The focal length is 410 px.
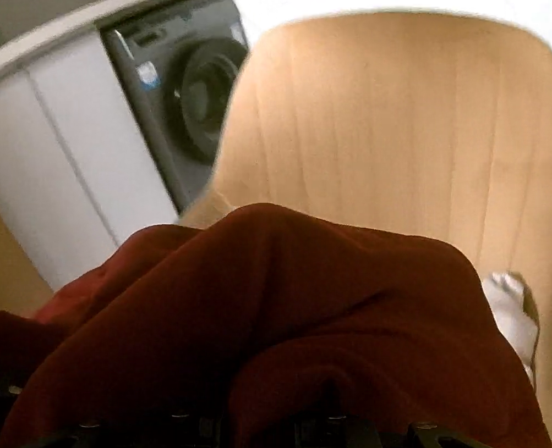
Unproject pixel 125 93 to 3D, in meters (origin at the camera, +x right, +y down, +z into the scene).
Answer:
(-0.421, -0.390, 1.090)

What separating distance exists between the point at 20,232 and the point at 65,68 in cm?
44.1

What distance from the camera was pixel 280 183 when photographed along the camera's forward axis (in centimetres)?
47.8

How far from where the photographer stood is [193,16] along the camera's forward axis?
1199 mm

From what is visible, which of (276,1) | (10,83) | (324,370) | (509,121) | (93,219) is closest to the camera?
(324,370)

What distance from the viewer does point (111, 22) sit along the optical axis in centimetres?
100.2

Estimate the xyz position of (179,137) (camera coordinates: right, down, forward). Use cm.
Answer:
(-29.3, -27.4, 122.7)

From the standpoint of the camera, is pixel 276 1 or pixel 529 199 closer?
pixel 529 199

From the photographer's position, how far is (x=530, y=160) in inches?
12.50

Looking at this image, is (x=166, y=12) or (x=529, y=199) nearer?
(x=529, y=199)

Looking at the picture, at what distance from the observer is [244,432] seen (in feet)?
0.311

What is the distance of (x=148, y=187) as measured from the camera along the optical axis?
121.1cm

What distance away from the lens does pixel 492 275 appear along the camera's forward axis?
36.6 cm

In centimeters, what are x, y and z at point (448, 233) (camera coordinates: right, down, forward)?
(17.4, 0.5, 38.9)

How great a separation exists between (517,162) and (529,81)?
0.257 ft

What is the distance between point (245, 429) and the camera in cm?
9.5

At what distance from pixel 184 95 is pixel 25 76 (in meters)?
0.494

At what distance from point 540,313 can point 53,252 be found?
104.0 cm

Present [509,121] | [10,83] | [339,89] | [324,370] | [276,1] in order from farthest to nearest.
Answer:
[276,1] → [10,83] → [339,89] → [509,121] → [324,370]

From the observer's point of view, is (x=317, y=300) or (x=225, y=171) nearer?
(x=317, y=300)

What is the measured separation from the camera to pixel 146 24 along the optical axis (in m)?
1.044

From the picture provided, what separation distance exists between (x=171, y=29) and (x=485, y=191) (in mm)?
1084

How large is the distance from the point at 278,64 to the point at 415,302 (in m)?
0.377
